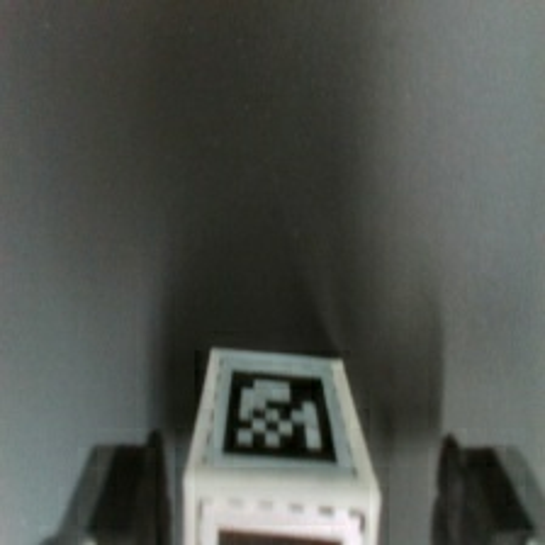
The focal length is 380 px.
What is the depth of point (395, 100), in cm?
8.4
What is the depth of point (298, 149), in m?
0.085
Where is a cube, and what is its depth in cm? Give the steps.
Location: (278, 456)
Opposite edges: (190, 446), (366, 446)
Apparent size = 366 - 190 = 176 px
True size ≈ 2.9 cm
Depth = focal length × true size / apparent size = 380 × 2.9 / 176 = 6.3 cm
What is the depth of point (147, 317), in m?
0.089
